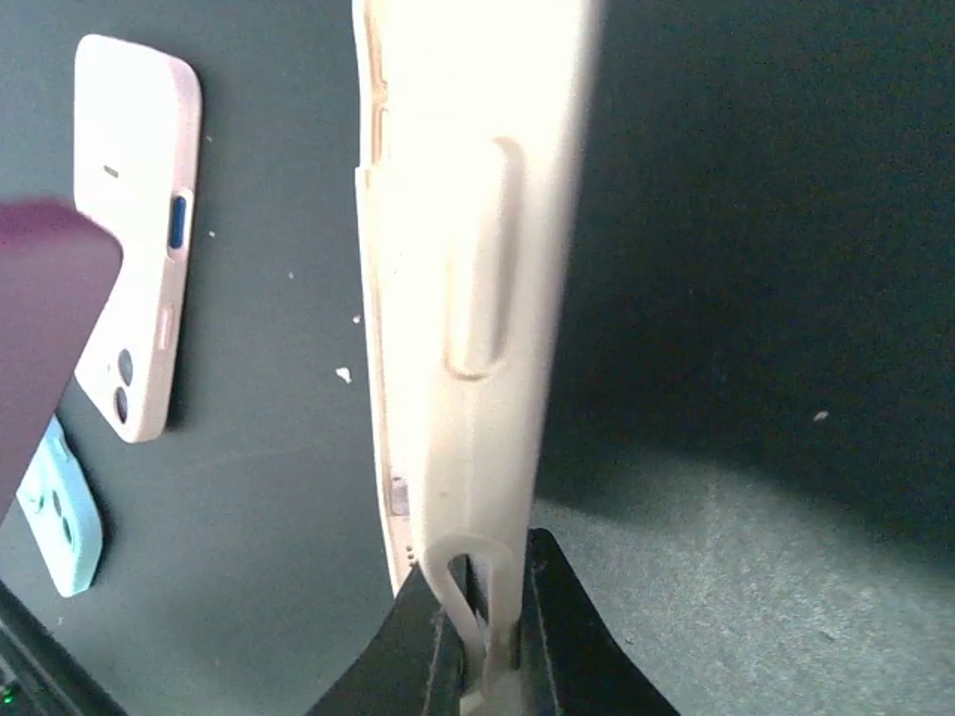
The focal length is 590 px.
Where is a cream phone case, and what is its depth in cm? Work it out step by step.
Position in the image: (138, 100)
Endpoints: (138, 45), (138, 440)
Size in the image = 440 - 45 = 395 px
True size ≈ 14.8 cm
Distance = focal length · true size / size in the image = 590 · 14.8 / 395 = 22.1 cm
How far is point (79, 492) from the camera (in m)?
0.30
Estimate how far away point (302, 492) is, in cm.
19.4
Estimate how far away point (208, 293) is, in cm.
21.2
